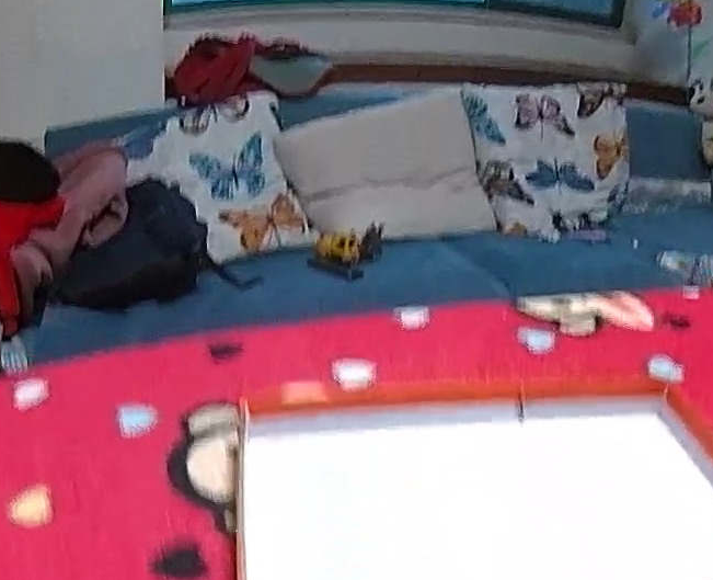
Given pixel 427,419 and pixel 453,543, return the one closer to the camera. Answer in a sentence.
Between pixel 427,419 and pixel 453,543, the one more in the foreground is pixel 453,543.
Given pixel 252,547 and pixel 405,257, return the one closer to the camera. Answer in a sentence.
Between pixel 252,547 and pixel 405,257, the one more in the foreground is pixel 252,547.
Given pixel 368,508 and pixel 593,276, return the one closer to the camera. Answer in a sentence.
Between pixel 368,508 and pixel 593,276, the one more in the foreground is pixel 368,508.
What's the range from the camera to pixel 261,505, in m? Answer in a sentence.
The camera is separated from pixel 261,505 by 0.36 m.
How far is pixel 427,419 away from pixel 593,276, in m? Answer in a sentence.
The distance of pixel 427,419 from pixel 593,276 is about 1.31 m.
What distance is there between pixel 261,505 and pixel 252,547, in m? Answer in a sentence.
The distance separating pixel 261,505 and pixel 252,547 is roughly 0.03 m.
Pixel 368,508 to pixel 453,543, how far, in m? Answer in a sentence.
The 3D distance between pixel 368,508 and pixel 453,543 comes to 0.05 m.
